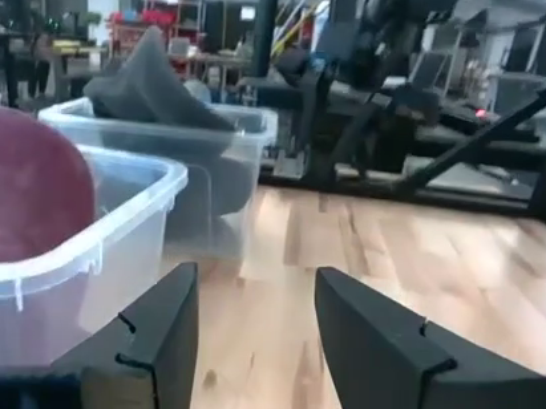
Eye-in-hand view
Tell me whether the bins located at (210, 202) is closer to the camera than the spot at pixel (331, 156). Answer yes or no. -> Yes.
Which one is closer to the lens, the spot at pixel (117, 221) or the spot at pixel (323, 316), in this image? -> The spot at pixel (323, 316).
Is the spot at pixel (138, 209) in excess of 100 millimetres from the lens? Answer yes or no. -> Yes.
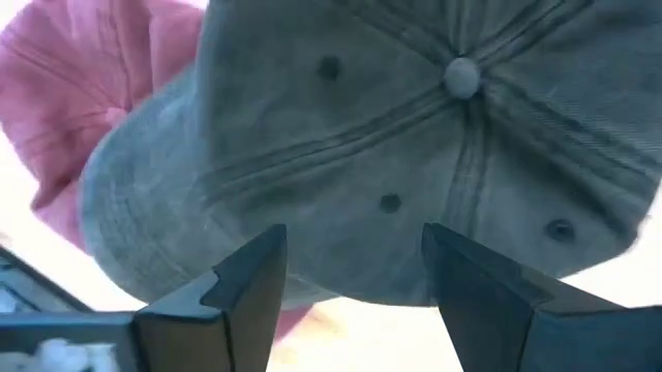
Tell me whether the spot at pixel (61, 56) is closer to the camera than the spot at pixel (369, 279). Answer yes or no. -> No.
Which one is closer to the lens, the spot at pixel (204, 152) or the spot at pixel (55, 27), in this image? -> The spot at pixel (204, 152).
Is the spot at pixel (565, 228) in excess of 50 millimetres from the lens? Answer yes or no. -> Yes.
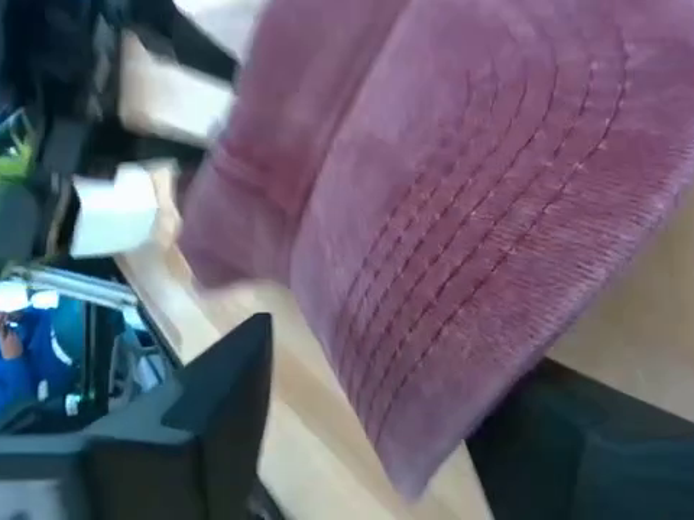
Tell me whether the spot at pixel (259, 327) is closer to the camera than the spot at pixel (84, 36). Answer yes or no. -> Yes.
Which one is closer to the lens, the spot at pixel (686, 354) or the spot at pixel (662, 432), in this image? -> The spot at pixel (662, 432).
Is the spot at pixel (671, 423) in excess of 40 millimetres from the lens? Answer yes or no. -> Yes.
